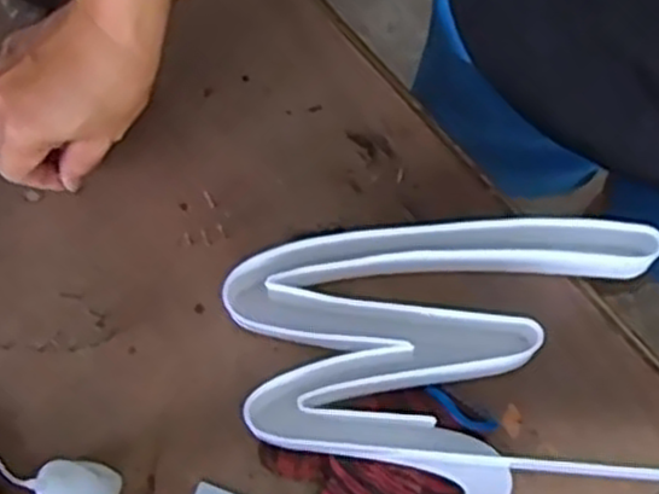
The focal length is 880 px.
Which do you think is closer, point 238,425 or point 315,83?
point 238,425

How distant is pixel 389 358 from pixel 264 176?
6.49 inches

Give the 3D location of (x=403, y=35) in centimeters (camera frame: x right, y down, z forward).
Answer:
(12.4, -34.2, 148.2)

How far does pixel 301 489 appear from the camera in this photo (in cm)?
57.0

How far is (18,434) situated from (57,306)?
3.46 inches

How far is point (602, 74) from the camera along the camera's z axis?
508mm

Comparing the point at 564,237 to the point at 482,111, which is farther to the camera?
the point at 482,111

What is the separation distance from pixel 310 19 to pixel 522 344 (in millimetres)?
287

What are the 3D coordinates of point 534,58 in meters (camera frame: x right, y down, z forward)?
(0.130, -0.118, 0.566)

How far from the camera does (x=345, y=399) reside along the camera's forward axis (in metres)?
0.554

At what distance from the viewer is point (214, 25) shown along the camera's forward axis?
0.658 m

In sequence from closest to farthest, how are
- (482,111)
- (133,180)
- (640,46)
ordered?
1. (640,46)
2. (133,180)
3. (482,111)

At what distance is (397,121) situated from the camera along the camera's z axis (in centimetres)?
63.7

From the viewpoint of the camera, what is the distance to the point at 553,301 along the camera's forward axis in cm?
59.4

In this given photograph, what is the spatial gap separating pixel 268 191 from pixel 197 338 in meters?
0.114

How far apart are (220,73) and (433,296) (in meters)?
0.220

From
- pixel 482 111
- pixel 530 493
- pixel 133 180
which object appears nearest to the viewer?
pixel 530 493

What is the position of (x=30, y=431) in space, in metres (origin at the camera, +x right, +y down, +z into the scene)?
(-0.195, 0.122, 0.584)

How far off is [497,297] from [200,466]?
0.752ft

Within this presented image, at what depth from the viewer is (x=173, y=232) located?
623 millimetres

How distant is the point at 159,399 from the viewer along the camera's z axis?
1.956ft

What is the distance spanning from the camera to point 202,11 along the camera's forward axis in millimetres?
661

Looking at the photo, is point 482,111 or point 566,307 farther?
point 482,111
